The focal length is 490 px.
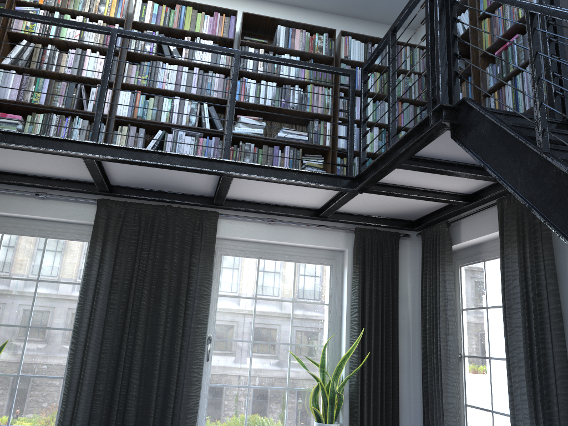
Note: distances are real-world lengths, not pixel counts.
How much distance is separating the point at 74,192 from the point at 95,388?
1.47 m

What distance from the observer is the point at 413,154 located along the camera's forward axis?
8.73ft

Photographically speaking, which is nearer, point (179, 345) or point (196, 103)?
point (179, 345)

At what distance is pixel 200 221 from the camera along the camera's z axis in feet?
12.9

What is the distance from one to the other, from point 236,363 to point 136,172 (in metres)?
1.69

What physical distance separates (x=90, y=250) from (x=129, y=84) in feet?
4.38

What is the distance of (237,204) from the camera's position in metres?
4.06

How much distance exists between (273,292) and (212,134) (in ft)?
4.63

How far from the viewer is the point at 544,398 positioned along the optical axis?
2.52 meters

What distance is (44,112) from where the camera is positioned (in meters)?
3.81

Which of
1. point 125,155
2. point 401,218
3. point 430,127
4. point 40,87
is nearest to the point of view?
point 430,127

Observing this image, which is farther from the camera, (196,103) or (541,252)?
(196,103)

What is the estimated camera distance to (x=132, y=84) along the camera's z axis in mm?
3899

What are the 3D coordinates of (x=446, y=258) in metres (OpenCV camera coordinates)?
(1.22, 0.49, 3.71)

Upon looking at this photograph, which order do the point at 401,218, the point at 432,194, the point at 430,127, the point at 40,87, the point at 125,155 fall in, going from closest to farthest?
1. the point at 430,127
2. the point at 125,155
3. the point at 432,194
4. the point at 40,87
5. the point at 401,218

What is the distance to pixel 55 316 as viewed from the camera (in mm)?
3726

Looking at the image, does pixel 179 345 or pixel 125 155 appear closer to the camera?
pixel 125 155

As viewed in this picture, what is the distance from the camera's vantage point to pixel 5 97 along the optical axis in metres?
3.67

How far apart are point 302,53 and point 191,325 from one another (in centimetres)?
247

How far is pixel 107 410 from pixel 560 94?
3.43 m

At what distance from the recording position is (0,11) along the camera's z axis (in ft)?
10.4

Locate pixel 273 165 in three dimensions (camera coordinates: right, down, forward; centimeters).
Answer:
(-8, -23, 400)

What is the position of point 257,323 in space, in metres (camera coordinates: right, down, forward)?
(-0.22, 1.06, 4.03)
